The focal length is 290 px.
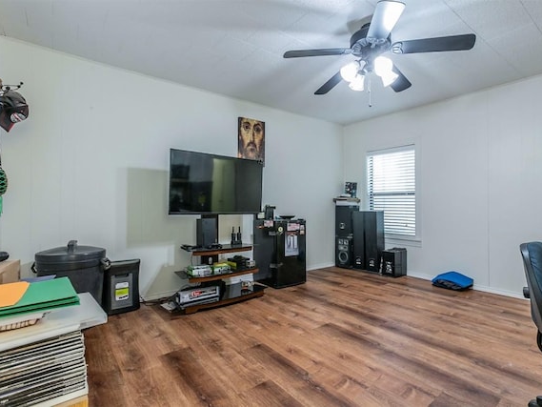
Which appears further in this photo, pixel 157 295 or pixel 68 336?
pixel 157 295

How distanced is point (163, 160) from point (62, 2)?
166 centimetres

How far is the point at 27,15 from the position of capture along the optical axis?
2.41 meters

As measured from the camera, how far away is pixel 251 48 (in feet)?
9.26

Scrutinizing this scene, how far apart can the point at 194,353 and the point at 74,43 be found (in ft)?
9.70

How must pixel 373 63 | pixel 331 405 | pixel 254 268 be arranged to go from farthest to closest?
pixel 254 268 → pixel 373 63 → pixel 331 405

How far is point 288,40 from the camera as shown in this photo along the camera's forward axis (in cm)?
267

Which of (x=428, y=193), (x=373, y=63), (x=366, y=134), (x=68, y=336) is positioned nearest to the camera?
(x=68, y=336)

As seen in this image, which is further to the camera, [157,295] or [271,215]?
[271,215]

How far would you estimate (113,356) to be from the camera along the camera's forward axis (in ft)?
7.11

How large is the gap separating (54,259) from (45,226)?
551mm

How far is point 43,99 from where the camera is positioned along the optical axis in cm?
288

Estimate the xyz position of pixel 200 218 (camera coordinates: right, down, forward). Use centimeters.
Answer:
(-82, 18, 343)

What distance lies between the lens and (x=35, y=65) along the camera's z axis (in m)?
2.84

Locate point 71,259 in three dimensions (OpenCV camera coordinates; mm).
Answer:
(-1704, 481, 2561)

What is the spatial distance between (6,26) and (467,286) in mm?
5563

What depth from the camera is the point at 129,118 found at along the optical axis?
332 cm

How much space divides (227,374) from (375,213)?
356 cm

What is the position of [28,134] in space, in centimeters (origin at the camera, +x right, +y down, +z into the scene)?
(-227, -64, 280)

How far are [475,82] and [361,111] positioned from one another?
155 centimetres

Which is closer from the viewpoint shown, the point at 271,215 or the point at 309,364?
the point at 309,364

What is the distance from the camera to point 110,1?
2.22 metres

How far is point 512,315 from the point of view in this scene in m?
2.86
